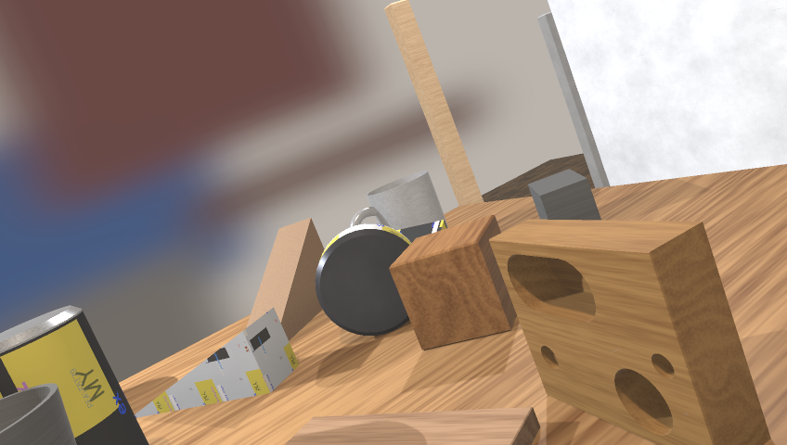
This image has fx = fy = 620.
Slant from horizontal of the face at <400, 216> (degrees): 89
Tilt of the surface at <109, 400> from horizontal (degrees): 90
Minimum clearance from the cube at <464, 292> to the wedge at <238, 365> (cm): 12
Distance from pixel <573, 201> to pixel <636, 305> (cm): 32
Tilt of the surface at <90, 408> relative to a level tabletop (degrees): 90
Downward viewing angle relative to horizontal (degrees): 9
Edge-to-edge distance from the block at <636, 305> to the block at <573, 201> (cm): 23
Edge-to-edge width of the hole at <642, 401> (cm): 3
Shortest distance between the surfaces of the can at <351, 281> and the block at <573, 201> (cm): 12
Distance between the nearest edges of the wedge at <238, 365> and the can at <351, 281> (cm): 4
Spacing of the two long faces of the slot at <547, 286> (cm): 3
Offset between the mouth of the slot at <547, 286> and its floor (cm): 2
